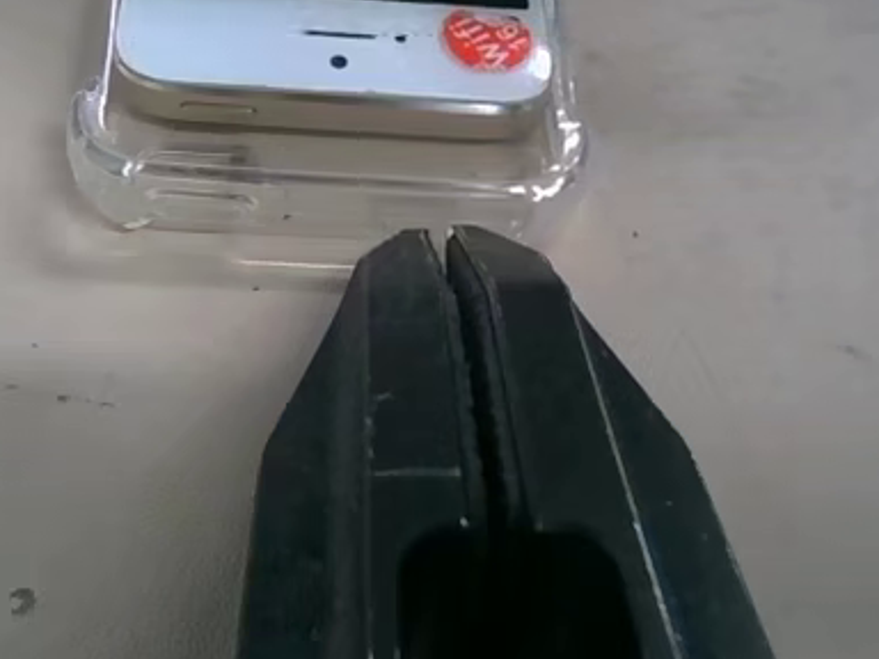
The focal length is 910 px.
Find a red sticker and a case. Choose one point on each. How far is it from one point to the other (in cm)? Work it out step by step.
Red sticker: pixel (484, 42), depth ≈ 10.8 cm
Case: pixel (296, 197), depth ≈ 10.6 cm
Gap across the image ≈ 2.9 cm
Depth gap = 10.8 - 10.6 = 0.2 cm
Straight-line distance = √(gap across the image² + depth gap²) = √(2.9² + 0.2²) = 2.9 cm
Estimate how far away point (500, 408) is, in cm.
6.6
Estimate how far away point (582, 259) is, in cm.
11.2
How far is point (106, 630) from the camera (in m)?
0.084
